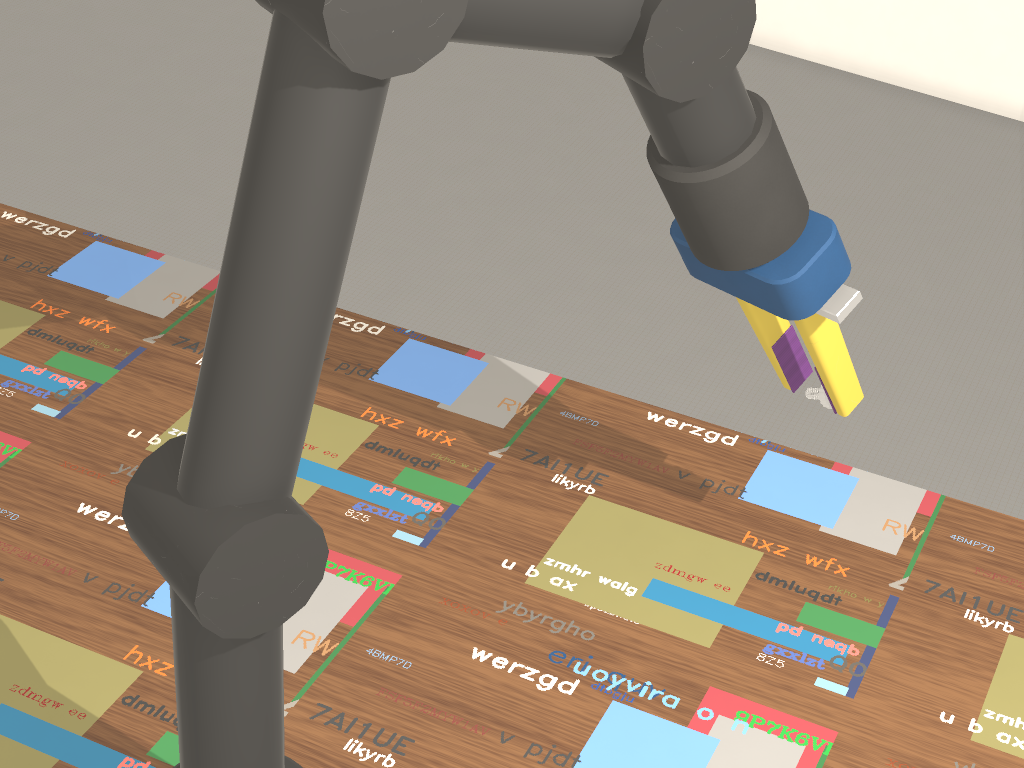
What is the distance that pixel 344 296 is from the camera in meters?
2.873

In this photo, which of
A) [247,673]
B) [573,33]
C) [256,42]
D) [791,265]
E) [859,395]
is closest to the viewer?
[573,33]

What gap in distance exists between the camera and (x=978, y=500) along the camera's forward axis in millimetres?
2527

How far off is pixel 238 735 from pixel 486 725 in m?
0.179

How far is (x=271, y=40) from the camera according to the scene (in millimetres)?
610

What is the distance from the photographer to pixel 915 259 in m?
3.084

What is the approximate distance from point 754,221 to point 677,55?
0.102 metres

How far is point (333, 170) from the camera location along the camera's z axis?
2.029 ft

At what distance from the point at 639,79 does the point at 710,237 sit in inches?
3.97

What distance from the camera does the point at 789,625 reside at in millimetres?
957

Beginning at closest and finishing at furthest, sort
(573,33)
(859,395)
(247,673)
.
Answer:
(573,33) < (247,673) < (859,395)

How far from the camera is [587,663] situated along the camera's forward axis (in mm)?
924

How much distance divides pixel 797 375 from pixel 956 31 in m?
2.838

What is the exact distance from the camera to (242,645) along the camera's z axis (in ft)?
2.325

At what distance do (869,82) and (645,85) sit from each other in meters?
3.089

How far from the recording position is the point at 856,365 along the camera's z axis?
9.174ft

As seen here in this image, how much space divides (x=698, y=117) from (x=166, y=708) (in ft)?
1.270

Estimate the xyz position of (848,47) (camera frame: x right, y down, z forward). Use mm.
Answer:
(684, -684, 3692)

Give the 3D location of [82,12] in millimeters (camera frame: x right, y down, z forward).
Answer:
(-882, -763, 3731)

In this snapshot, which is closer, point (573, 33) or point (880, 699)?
point (573, 33)

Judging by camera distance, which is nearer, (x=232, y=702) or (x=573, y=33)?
(x=573, y=33)

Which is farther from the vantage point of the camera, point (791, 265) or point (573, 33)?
point (791, 265)

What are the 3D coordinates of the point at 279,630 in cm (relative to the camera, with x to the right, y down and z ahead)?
(-9.3, 9.8, 72.5)
